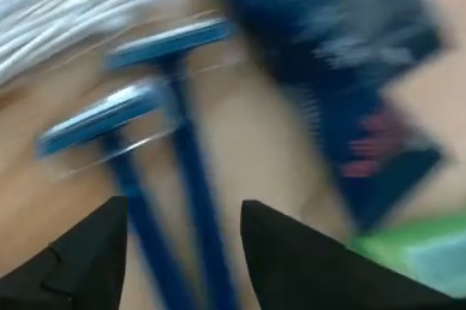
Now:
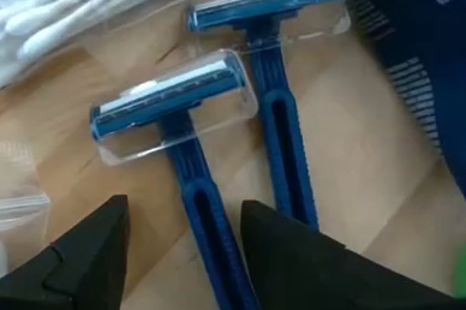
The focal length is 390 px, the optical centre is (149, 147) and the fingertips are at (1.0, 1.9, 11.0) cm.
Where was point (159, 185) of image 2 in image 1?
[94, 197]
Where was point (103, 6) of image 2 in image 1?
[33, 53]
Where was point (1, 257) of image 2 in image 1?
out of view
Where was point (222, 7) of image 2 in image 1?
[136, 48]
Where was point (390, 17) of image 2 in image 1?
[278, 48]
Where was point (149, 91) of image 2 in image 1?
[88, 115]
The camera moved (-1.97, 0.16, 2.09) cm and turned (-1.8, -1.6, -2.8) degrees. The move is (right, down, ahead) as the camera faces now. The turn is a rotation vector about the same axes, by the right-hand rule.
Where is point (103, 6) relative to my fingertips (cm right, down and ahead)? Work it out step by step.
Same point in image 1: (33, 53)
Lens distortion: small
With the camera's turn undone = (33, 53) rotated by (1.8, 1.6, 2.8) degrees = (49, 35)
Disparity in x = 49 - 103 = -54 px
Pixels from centre = 49 - 149 = -100 px
Depth = (focal length * move right - pixels from centre * move ahead) / disparity = (390 * (-1.97) - (-100) * 2.09) / (-54) = (-768.3 - (-209)) / (-54) = -559.3 / (-54) = 10.4 cm
Right of the camera = (x - centre x) * depth / focal length = (103 - 149) * 10.4 / 390 = -1.2 cm
Down from the camera = (y - centre y) * depth / focal length = (6 - 147) * 10.4 / 390 = -3.8 cm
From the fingertips = (right, down, depth) - fingertips = (-1.2, -3.8, 10.4) - (1.0, 1.9, 11.0) = (-2.2, -5.7, -0.6) cm
Is that point where the fingertips would close? no
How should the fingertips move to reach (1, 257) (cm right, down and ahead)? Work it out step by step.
Same point in image 1: out of view, so can't triangulate
Depth: about 10.3 cm
Right of the camera = (x - centre x) * depth / focal length = (1 - 149) * 10.3 / 390 = -3.9 cm
Down from the camera = (y - centre y) * depth / focal length = (257 - 147) * 10.3 / 390 = 2.9 cm
From the fingertips = (right, down, depth) - fingertips = (-3.9, 2.9, 10.3) - (1.0, 1.9, 11.0) = (-4.9, 1.0, -0.7) cm
Is that point where the fingertips would close? maybe
